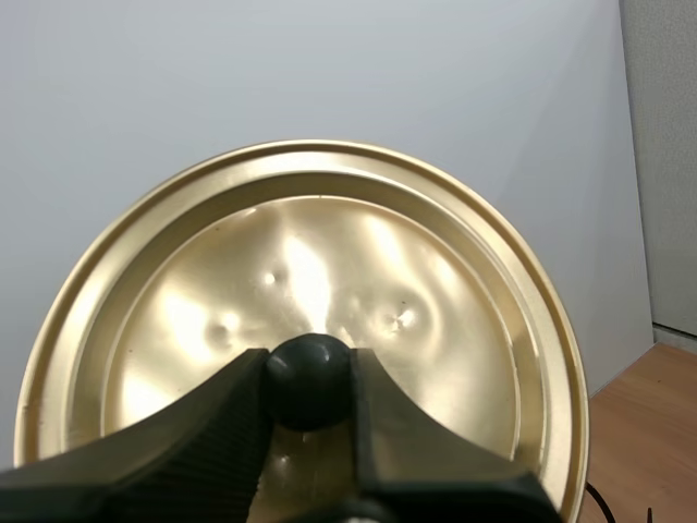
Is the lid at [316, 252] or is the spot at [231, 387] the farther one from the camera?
lid at [316, 252]

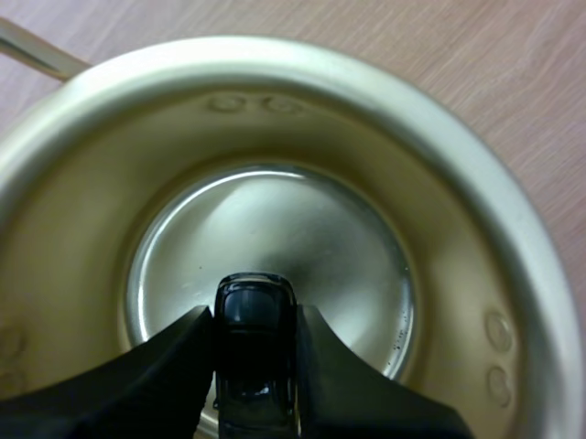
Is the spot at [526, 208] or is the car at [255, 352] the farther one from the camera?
car at [255, 352]

